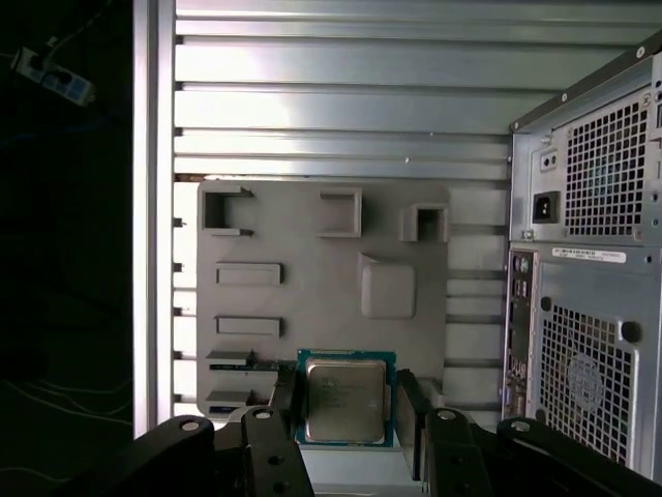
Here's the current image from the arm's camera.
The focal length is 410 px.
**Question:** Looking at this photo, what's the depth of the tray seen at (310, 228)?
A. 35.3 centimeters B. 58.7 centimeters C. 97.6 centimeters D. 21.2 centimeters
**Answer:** A. 35.3 centimeters

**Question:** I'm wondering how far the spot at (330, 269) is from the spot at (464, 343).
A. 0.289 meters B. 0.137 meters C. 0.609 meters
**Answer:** B. 0.137 meters

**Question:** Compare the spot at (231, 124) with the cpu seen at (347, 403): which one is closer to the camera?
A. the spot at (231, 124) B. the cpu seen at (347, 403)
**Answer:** B. the cpu seen at (347, 403)

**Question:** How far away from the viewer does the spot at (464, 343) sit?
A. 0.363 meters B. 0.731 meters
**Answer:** A. 0.363 meters

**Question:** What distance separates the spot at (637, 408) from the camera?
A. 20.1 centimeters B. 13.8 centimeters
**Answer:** A. 20.1 centimeters

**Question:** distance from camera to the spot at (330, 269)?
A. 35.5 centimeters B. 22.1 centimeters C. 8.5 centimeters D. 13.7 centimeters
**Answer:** A. 35.5 centimeters

